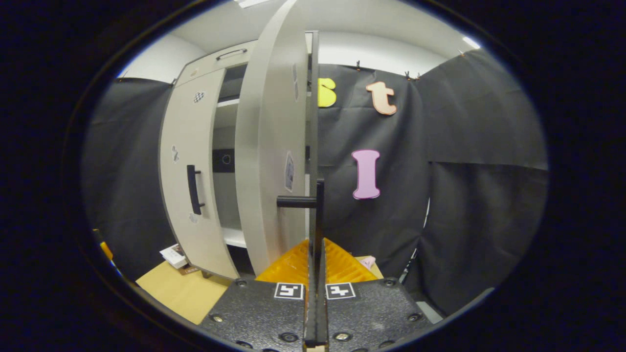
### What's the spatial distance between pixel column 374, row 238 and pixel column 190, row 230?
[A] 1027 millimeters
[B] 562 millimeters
A

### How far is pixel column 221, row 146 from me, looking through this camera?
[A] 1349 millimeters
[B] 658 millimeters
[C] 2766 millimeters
B

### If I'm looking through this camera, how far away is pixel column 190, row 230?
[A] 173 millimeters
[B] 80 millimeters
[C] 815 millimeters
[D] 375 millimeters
D

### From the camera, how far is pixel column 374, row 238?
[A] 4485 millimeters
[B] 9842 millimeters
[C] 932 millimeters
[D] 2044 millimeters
C

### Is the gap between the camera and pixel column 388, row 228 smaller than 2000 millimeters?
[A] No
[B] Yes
B

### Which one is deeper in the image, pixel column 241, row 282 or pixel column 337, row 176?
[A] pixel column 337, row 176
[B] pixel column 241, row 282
A

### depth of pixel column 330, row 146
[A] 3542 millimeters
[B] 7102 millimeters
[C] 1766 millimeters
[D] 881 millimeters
D

